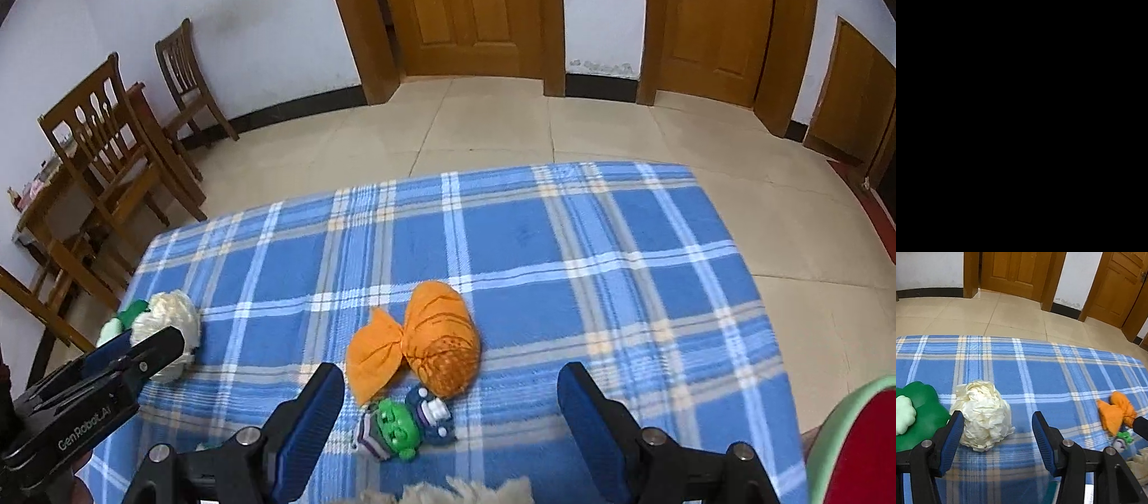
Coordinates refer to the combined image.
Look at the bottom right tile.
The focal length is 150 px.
How far is it from the crumpled cream paper ball at pixel 984,414 over to the blue plaid blanket at pixel 1050,375? No need to be exact.

Approx. 12 cm

If I drew a straight line from pixel 1050,265 to pixel 1089,470, how long would it be? No need to be exact.

Approx. 172 cm

Estimate how far pixel 1030,340 lies from pixel 1046,364 in the physical scene. No need to be exact.

Approx. 5 cm

